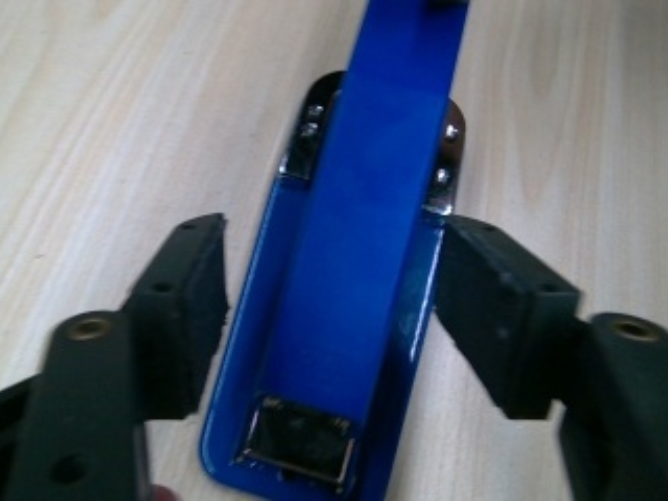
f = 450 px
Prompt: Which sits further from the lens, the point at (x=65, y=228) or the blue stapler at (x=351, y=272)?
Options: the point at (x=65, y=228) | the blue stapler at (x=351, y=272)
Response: the point at (x=65, y=228)

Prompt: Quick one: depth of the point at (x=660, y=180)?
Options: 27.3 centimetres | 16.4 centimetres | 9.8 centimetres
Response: 16.4 centimetres

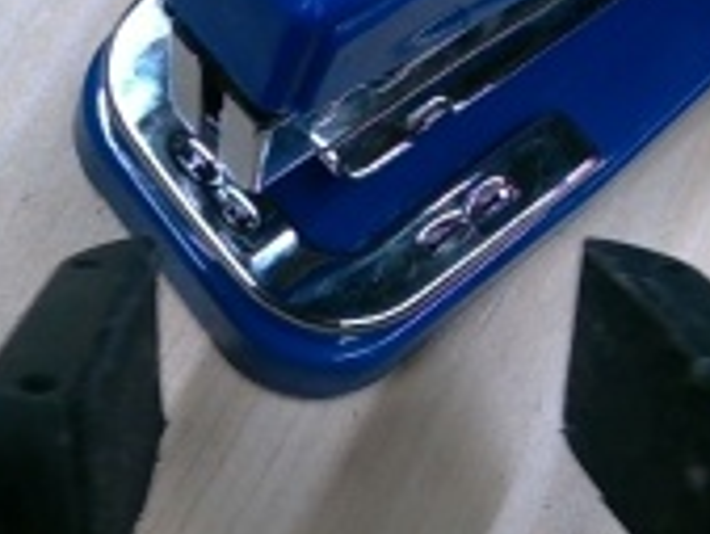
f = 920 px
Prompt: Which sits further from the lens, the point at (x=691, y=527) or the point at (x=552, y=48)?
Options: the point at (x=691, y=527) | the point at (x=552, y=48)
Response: the point at (x=552, y=48)

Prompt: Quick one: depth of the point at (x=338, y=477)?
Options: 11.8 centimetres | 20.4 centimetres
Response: 11.8 centimetres

